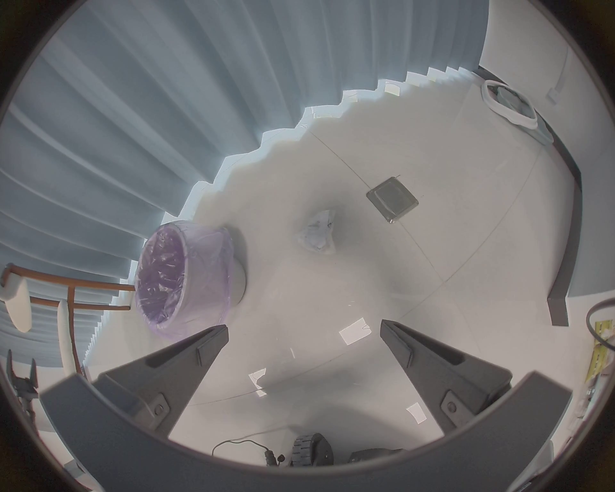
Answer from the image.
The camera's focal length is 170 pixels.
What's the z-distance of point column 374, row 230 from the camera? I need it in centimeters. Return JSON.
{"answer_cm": 43.5}

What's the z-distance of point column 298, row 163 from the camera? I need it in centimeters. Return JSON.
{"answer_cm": 55.5}

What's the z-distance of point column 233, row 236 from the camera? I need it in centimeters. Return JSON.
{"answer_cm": 54.2}

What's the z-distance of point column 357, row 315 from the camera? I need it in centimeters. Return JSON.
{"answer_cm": 39.3}

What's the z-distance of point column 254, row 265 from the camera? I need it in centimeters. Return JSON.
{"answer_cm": 49.6}

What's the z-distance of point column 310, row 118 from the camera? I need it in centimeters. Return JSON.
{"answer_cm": 60.7}

